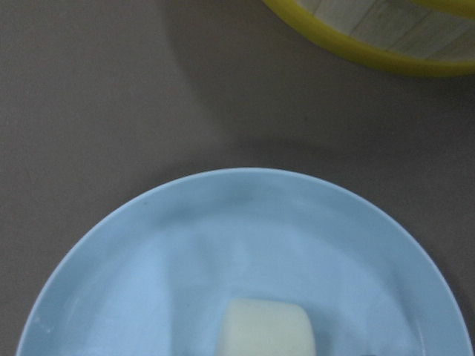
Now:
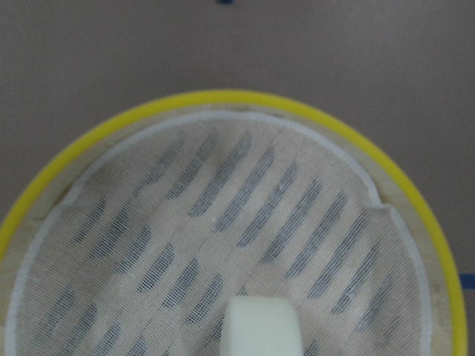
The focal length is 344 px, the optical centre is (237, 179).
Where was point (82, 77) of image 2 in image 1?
out of view
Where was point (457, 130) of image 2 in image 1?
out of view
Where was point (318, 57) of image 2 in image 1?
out of view
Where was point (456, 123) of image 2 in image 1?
out of view
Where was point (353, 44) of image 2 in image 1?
out of view
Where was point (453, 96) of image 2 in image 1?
out of view
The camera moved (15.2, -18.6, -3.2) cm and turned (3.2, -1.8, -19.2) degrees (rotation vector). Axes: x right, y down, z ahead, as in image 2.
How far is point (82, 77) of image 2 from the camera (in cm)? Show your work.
In image 1: out of view, so can't triangulate
Depth ≈ 21.9 cm
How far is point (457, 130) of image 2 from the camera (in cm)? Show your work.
In image 1: out of view, so can't triangulate
Depth ≈ 22.4 cm
